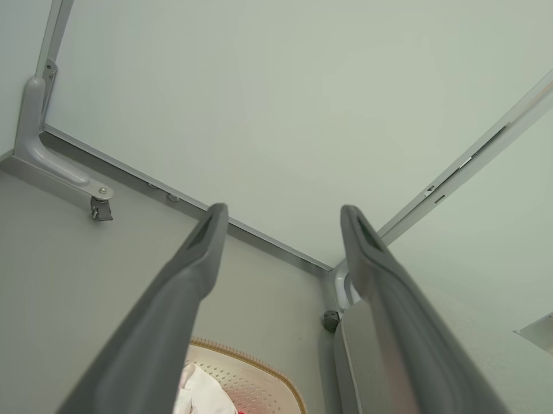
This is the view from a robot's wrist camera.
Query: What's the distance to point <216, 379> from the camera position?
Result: Around 19.4 inches
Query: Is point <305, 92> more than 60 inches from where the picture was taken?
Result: No
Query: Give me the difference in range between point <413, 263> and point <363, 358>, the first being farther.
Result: Around 13.5 inches
